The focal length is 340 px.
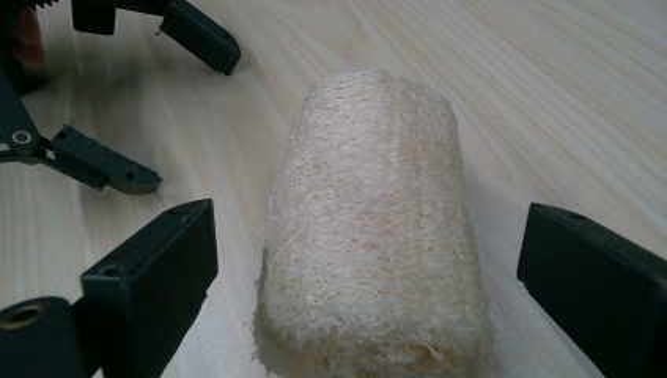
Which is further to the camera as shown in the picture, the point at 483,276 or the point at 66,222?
the point at 66,222

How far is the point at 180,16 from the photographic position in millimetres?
177

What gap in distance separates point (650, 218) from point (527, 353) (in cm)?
7.6

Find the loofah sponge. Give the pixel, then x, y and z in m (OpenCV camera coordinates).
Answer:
(373, 229), at (0.009, 0.009, 0.079)

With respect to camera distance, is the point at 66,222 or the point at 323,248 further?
the point at 66,222

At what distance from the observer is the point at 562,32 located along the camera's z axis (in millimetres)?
189

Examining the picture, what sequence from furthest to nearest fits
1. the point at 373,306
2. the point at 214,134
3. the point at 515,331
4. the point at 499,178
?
the point at 214,134 > the point at 499,178 > the point at 515,331 > the point at 373,306

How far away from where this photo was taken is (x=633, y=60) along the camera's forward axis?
6.81 inches

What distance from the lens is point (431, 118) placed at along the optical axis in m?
0.100

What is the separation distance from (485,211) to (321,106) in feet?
0.282

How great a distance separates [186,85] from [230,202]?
0.090m

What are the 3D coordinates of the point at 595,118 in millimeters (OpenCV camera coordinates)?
(123, -33, 159)

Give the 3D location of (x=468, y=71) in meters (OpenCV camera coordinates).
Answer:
(0.072, -0.063, 0.183)

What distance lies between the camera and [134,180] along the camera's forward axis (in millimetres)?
145

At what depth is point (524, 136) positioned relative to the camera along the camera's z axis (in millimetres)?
159

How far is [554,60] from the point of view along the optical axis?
7.05 inches

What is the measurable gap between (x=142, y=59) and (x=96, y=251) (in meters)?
0.132

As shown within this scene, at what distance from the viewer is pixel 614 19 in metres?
0.189
